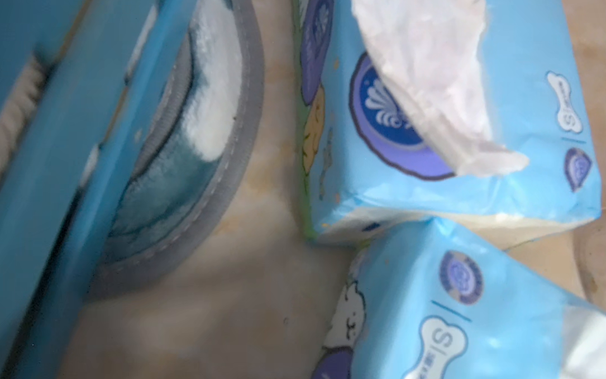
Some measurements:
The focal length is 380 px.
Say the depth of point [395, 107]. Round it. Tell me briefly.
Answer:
Close to 11 cm.
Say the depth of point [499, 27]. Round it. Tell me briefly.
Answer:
Close to 14 cm.
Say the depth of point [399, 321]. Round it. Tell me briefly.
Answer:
Close to 10 cm.
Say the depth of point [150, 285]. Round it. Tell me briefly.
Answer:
Close to 13 cm.
